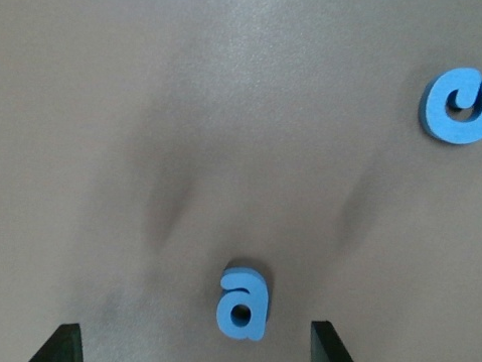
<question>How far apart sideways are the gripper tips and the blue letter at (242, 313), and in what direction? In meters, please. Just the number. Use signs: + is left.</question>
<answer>-0.02</answer>
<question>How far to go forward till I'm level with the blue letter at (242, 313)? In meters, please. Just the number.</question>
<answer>0.03</answer>
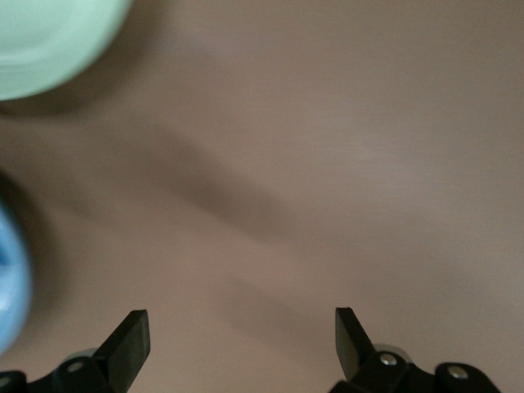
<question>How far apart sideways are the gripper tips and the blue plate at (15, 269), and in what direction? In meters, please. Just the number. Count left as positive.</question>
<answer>0.18</answer>
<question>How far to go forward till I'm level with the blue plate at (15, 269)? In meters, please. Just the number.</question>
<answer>0.08</answer>
